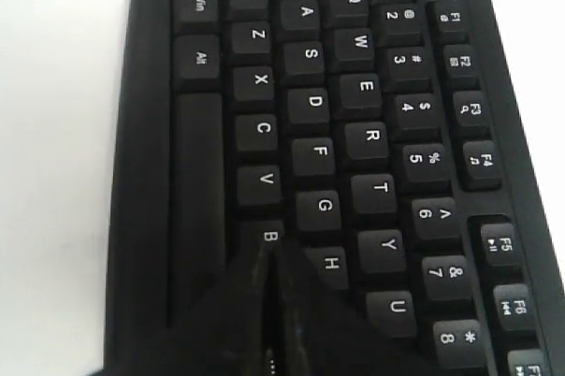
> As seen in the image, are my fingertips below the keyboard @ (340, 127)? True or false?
True.
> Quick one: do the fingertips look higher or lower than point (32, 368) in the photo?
Higher.
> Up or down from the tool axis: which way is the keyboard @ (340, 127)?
Up.
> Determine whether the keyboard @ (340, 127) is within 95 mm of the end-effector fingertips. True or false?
True.
